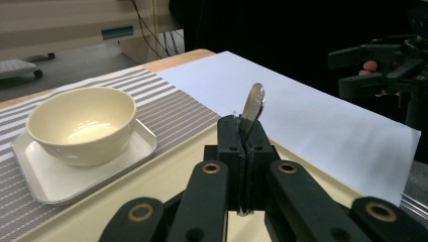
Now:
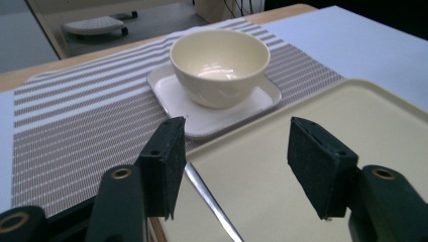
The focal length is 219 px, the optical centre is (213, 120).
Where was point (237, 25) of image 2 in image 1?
[133, 74]
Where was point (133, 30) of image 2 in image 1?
[49, 72]
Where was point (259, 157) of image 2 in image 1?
hidden
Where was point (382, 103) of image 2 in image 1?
hidden
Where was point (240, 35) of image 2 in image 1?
[111, 91]
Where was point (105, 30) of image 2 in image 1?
[12, 74]
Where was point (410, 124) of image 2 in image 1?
hidden
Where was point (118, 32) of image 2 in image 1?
[30, 75]
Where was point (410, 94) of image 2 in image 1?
[273, 127]
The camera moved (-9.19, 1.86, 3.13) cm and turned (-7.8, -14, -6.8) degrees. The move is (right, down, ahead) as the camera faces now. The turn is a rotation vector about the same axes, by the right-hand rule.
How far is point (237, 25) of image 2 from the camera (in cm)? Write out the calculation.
In image 1: (133, 74)
Lens distortion: small
Without the rotation = (133, 74) rotated by (7.8, 14, 6.8) degrees = (195, 39)
Parallax in x = 195 - 237 = -42 px
Pixels from centre = 195 - 213 = -18 px
Depth = (focal length * move right - pixels from centre * move ahead) / parallax = (219 * (-9.19) - (-18) * 3.13) / (-42) = (-2012.61 - (-56.34)) / (-42) = -1956.27 / (-42) = 46.6 cm
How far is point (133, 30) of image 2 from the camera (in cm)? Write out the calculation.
In image 1: (49, 72)
Lens distortion: small
Without the rotation = (49, 72) rotated by (7.8, 14, 6.8) degrees = (123, 34)
Parallax in x = 123 - 133 = -10 px
Pixels from centre = 123 - 213 = -90 px
Depth = (focal length * move right - pixels from centre * move ahead) / parallax = (219 * (-9.19) - (-90) * 3.13) / (-10) = (-2012.61 - (-281.7)) / (-10) = -1730.91 / (-10) = 173.1 cm
